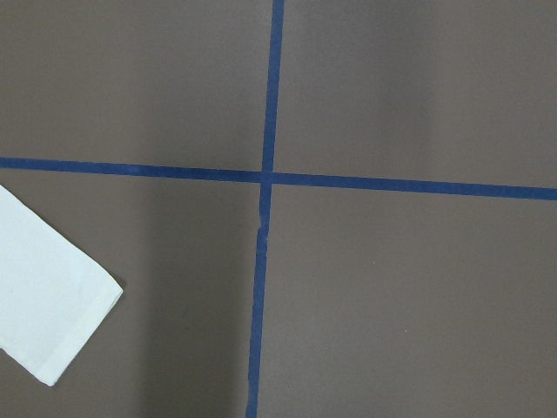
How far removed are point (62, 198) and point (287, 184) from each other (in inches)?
8.13

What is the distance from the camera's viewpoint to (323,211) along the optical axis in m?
0.353

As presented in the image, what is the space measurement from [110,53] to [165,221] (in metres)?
0.160

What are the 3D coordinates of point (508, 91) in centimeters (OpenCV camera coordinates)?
(19.6, -9.9, 34.3)

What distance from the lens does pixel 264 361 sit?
0.358 m

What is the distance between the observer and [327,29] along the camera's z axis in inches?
13.84

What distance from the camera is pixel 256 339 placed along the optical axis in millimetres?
358

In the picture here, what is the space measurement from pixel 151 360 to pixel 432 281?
0.259 meters

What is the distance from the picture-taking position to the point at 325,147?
353mm

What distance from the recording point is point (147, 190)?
1.190 ft

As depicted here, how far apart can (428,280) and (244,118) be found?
215 mm

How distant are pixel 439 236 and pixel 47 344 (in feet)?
1.201

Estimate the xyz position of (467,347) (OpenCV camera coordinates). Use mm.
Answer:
(163, 121, 348)

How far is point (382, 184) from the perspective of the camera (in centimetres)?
35.0

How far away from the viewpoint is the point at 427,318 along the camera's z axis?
13.75 inches

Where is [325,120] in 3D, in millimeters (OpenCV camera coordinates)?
(41, -76, 353)

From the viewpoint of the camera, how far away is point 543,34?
13.39 inches

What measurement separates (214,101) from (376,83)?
143 millimetres
